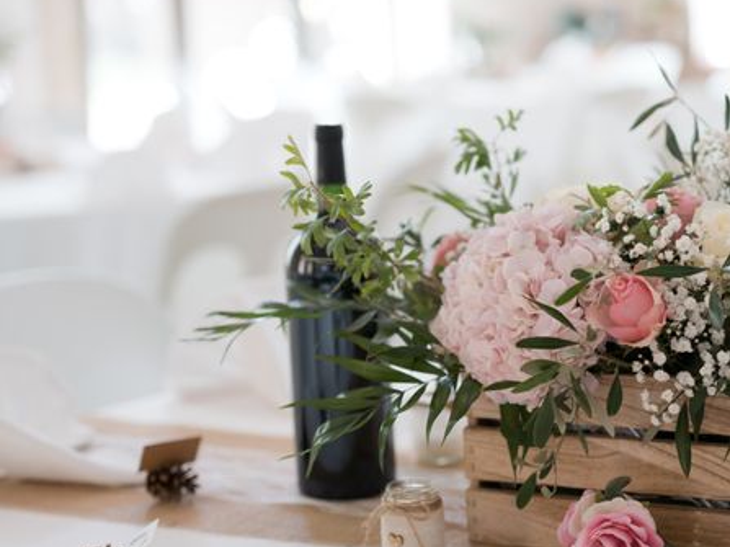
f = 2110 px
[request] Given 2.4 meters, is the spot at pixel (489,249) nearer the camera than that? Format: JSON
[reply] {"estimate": true}
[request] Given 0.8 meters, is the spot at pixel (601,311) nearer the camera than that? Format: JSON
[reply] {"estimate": false}
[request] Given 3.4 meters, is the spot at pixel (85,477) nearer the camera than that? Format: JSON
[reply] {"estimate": true}
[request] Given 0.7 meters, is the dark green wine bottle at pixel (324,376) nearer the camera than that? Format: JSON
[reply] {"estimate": false}
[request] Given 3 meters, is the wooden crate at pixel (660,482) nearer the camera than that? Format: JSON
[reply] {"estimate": true}
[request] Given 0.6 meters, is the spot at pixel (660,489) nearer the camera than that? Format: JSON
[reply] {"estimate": false}
